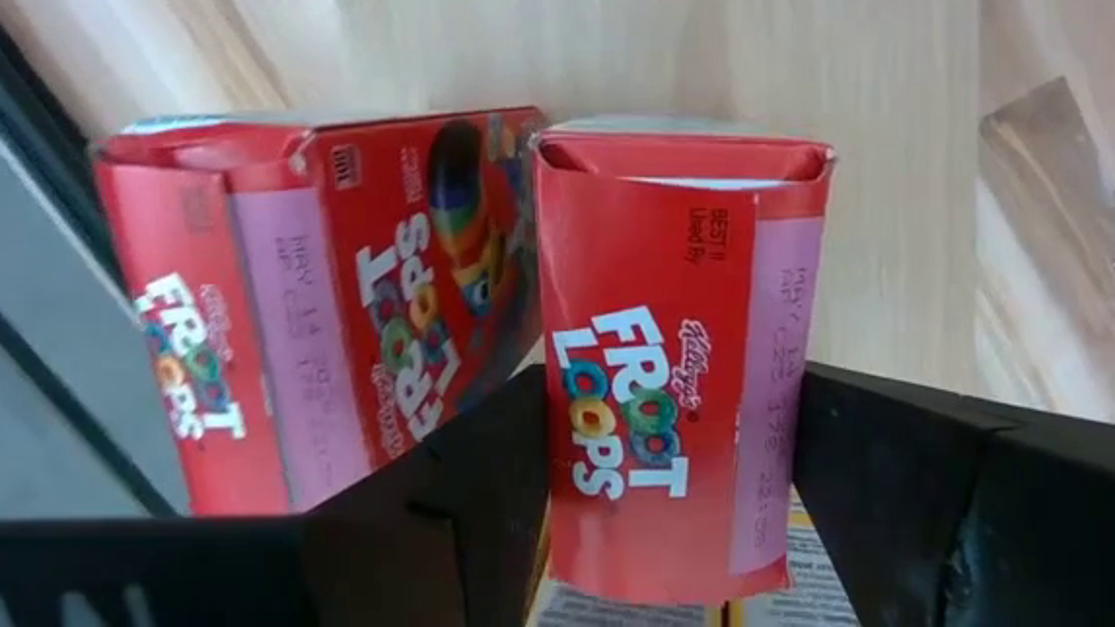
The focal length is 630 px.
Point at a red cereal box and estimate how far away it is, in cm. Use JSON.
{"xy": [680, 201], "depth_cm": 7.8}
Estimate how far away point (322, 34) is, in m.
0.259
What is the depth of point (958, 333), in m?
0.198
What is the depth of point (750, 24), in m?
0.185
